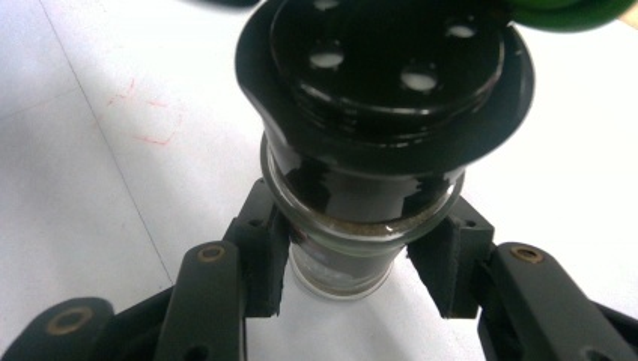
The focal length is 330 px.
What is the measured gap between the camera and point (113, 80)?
0.589 feet

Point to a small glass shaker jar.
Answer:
(354, 242)

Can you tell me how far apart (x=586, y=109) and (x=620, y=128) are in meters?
0.02

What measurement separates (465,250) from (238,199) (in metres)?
0.10

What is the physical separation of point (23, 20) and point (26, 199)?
0.13 m

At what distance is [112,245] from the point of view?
136 mm

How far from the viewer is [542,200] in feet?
0.48

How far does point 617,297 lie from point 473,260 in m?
0.10

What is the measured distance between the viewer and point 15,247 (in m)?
0.14

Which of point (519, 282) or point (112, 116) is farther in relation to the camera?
point (112, 116)

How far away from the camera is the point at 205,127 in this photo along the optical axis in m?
0.17

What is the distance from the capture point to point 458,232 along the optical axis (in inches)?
2.78

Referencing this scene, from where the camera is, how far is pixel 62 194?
14.7cm

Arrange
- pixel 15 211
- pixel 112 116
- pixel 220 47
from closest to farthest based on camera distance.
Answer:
pixel 15 211, pixel 112 116, pixel 220 47

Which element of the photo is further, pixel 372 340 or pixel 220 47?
pixel 220 47

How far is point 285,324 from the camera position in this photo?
122 mm

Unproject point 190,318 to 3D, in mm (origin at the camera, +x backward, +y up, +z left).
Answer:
(-50, -21, 19)

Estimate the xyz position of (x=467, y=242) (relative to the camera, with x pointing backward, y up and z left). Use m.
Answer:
(-0.071, -0.013, -0.033)
